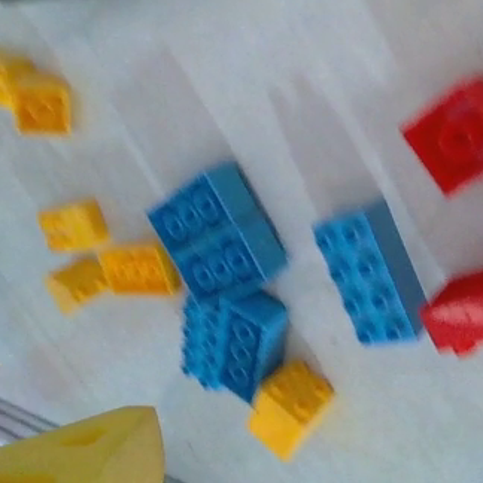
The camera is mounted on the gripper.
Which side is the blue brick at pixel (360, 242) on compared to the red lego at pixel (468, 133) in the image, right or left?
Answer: left
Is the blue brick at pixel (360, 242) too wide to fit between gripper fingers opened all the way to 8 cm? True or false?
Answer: false
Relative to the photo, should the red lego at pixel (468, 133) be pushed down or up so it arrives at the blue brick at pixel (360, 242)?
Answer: down
